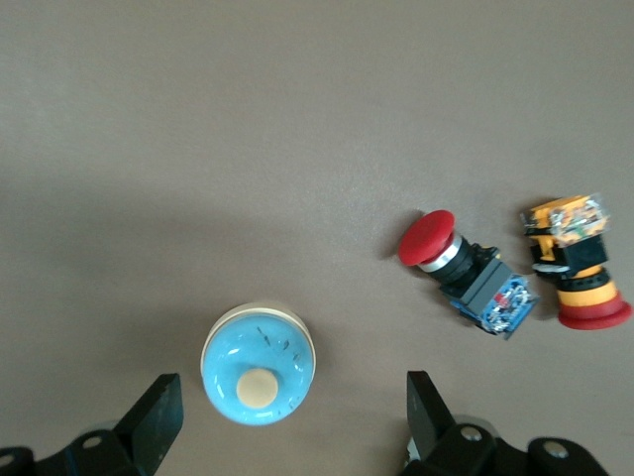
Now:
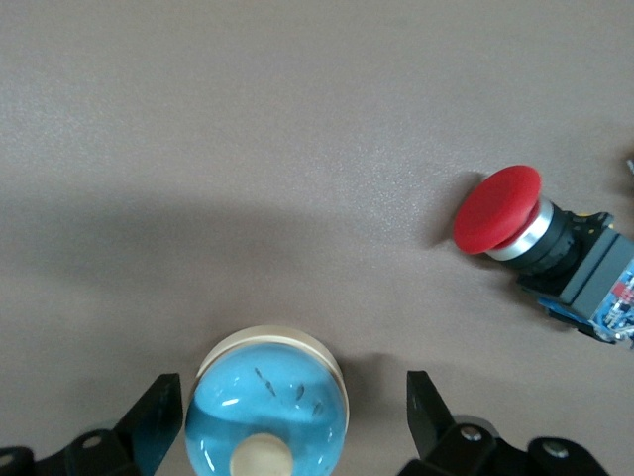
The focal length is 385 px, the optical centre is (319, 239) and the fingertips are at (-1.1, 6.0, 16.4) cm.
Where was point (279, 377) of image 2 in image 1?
[273, 334]
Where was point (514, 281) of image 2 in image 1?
[438, 288]
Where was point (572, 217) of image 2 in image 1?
[477, 248]
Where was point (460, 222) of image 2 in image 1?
[404, 243]
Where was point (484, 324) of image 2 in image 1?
[415, 316]
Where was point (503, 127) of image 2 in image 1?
[440, 181]
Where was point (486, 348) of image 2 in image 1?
[414, 333]
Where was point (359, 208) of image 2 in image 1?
[336, 226]
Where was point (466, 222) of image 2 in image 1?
[407, 244]
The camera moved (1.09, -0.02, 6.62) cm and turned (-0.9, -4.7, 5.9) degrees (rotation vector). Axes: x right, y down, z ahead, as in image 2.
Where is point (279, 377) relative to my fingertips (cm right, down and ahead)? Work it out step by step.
Same point in image 1: (273, 334)
Lens distortion: small
Without the rotation = (273, 334) rotated by (0.9, 4.7, -5.9) degrees = (314, 330)
Disparity in y = 330 - 377 = -47 px
Pixels from centre = 330 - 239 = 91 px
Depth = (focal length · move down - pixels from centre · move ahead) / disparity = (385 · (-0.02) - 91 · 6.62) / (-47) = (-7.7 - 602.42) / (-47) = -610.12 / (-47) = 13.0 cm
Right of the camera = (x - centre x) · depth / focal length = (279 - 319) · 13.0 / 385 = -1.4 cm
Down from the camera = (y - centre y) · depth / focal length = (377 - 239) · 13.0 / 385 = 4.7 cm
From the fingertips = (right, down, depth) - fingertips = (-1.4, 4.7, 13.0) - (-1.1, 6.0, 16.4) = (-0.3, -1.3, -3.4) cm
Would the fingertips close on that exact spot? maybe
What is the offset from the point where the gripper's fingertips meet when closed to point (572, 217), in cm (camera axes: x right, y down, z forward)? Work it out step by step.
Same point in image 1: (477, 248)
Lens distortion: small
Without the rotation = (477, 248) rotated by (0.9, 4.7, -5.9) degrees = (515, 224)
Disparity in x = 515 - 572 = -57 px
Pixels from centre = 515 - 319 = 196 px
Depth = (focal length · move right - pixels from centre · move ahead) / disparity = (385 · 1.09 - 196 · 6.62) / (-57) = (419.65 - 1297.52) / (-57) = -877.87 / (-57) = 15.4 cm
Right of the camera = (x - centre x) · depth / focal length = (572 - 319) · 15.4 / 385 = 10.1 cm
Down from the camera = (y - centre y) · depth / focal length = (217 - 239) · 15.4 / 385 = -0.9 cm
From the fingertips = (right, down, depth) - fingertips = (10.1, -0.9, 15.4) - (-1.1, 6.0, 16.4) = (11.2, -6.9, -1.0) cm
Would the fingertips close on that exact spot? no
